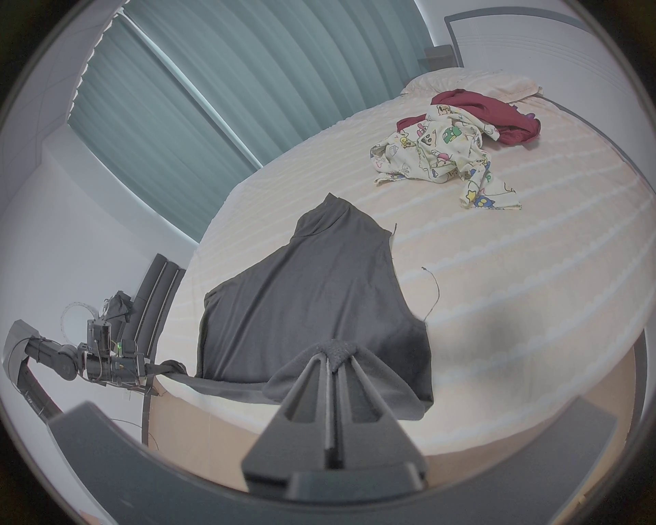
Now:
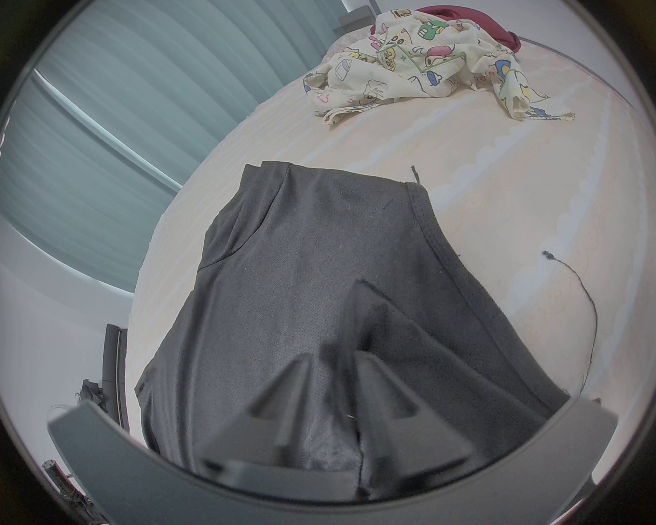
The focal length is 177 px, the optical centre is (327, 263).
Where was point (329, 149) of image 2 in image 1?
[371, 200]
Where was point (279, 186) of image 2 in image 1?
[343, 212]
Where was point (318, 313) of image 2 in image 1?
[342, 265]
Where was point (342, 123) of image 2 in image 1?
[383, 184]
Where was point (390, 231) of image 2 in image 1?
[374, 245]
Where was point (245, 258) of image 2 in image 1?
[319, 239]
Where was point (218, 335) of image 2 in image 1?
[296, 267]
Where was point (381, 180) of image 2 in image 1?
[379, 227]
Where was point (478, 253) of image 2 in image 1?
[399, 260]
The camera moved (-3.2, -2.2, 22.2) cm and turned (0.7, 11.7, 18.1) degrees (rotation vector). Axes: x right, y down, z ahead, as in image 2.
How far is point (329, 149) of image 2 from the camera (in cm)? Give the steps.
Match in image 1: (371, 200)
Lens distortion: too large to triangulate
Depth by eye ~ 18.6 cm
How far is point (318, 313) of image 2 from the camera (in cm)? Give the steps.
Match in image 1: (342, 265)
Lens distortion: small
With the camera's turn undone = (342, 265) rotated by (-0.7, -11.7, -18.1) degrees = (307, 268)
Shift in y = 268 - 313 = -45 px
Pixels from centre = 268 - 263 = 5 px
Depth = (focal length * move down - pixels from centre * move ahead) / shift = (177 * (-2.2) - 5 * 22.2) / (-45) = (-389.4 - 111) / (-45) = -500.4 / (-45) = 11.1 cm
